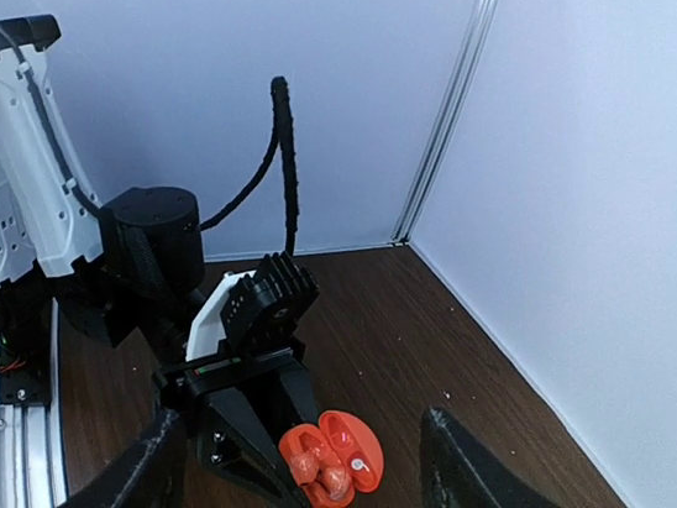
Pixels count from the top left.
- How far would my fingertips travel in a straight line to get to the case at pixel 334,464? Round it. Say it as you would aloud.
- Eleven centimetres.
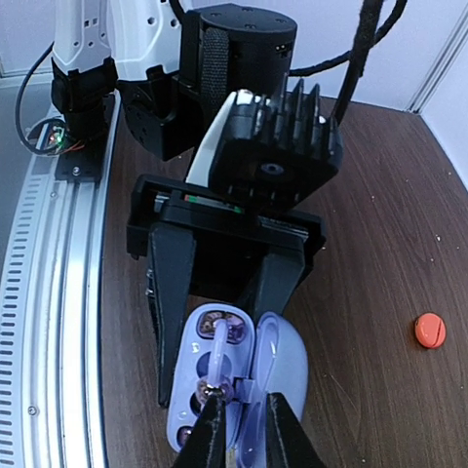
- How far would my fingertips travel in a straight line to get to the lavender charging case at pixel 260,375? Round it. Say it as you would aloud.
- Two centimetres.
